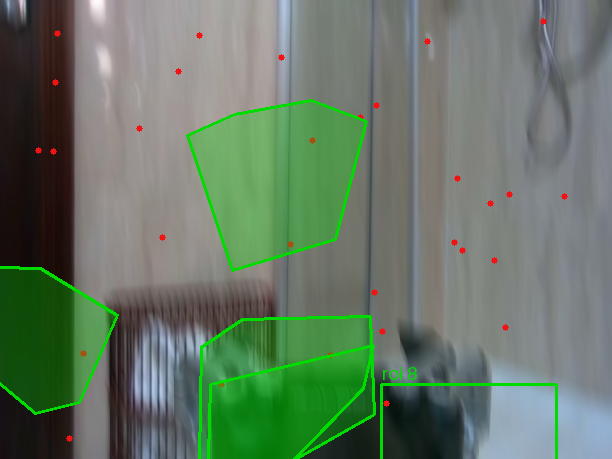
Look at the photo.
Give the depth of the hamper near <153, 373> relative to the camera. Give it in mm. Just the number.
627
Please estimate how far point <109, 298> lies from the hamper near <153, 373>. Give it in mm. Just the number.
217
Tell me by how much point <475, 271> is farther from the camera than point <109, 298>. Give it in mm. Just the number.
562
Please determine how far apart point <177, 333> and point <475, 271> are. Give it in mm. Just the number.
1172
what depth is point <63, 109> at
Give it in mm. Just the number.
672
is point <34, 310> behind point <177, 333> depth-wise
yes
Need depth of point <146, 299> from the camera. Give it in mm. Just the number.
763
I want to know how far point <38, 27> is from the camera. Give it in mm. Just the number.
659
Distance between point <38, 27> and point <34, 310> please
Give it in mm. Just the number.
478
